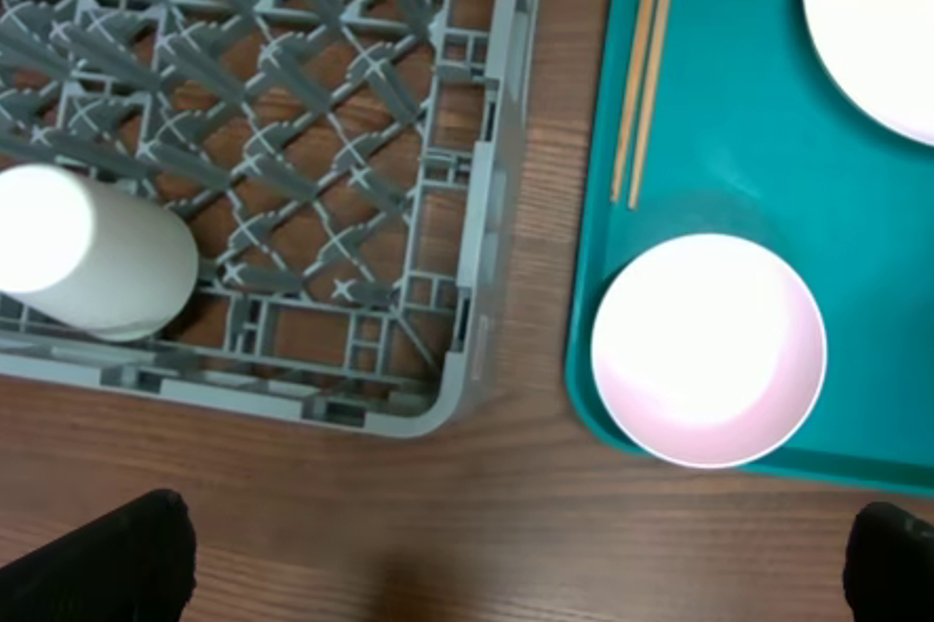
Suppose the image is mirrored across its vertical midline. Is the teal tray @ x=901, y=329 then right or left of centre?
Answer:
Left.
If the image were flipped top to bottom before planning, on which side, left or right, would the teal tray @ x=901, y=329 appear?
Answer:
Right.
